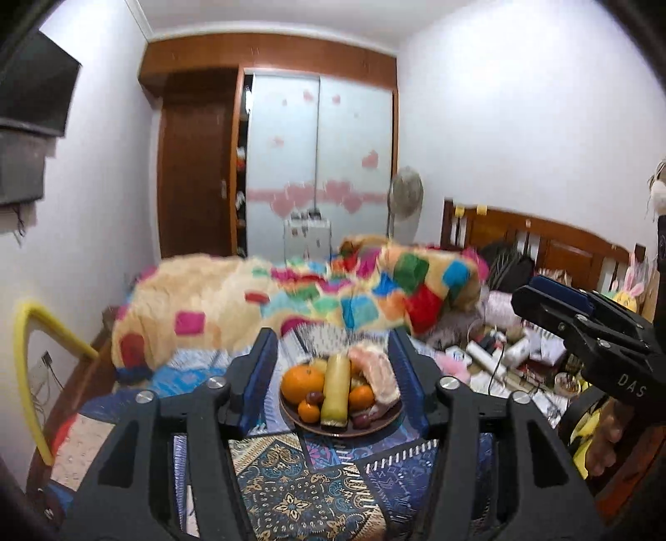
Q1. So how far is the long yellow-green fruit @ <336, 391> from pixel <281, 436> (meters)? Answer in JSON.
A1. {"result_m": 0.10}

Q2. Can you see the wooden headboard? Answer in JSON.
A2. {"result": true}

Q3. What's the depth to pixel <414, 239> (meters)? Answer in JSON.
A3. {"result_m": 2.23}

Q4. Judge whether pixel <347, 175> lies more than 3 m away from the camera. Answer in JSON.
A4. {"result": false}

